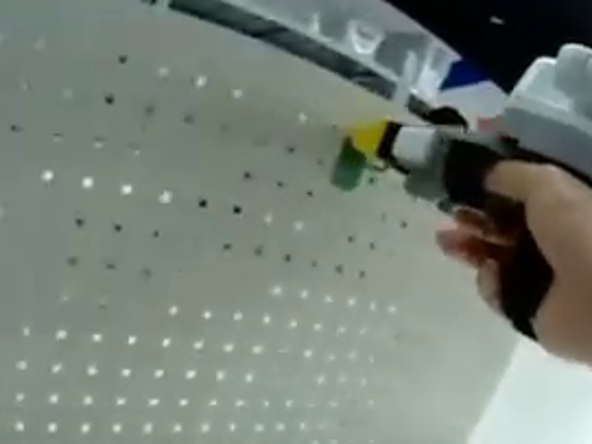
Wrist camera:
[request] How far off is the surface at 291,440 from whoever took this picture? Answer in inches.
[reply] It's roughly 16 inches from the lens.
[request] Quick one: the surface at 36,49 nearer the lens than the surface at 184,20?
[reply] Yes.
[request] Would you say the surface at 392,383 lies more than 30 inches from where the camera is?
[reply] No.
